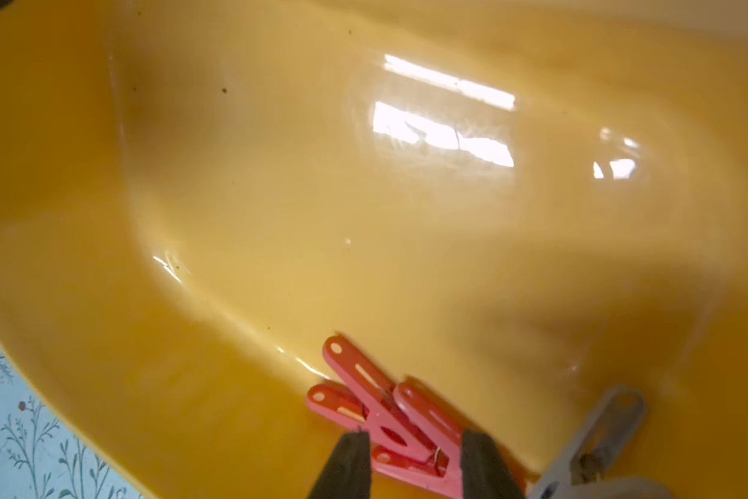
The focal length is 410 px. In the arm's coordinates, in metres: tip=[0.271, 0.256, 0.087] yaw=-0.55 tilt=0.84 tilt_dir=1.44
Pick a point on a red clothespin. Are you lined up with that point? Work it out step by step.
Red clothespin: at (360, 407)
Going straight down, the gripper lands at: (485, 421)
Offset right in the picture ≈ -0.049 m
Offset up in the picture ≈ 0.003 m
Picture right, in the arm's axes = (cos(yaw), sin(yaw)) = (cos(-0.55), sin(-0.55)) = (0.853, -0.523)
Picture up, in the arm's axes = (-sin(yaw), cos(yaw)) = (0.523, 0.853)
Move = offset right × picture right + offset up × picture up = -0.049 × (0.853, -0.523) + 0.003 × (0.523, 0.853) = (-0.040, 0.028) m
Goal = tip + move = (0.271, 0.256) + (-0.040, 0.028) = (0.231, 0.284) m
Length of the move = √((-0.040)² + 0.028²) = 0.049 m
Lined up (within 0.02 m)? 0.049 ≥ 0.02, so no
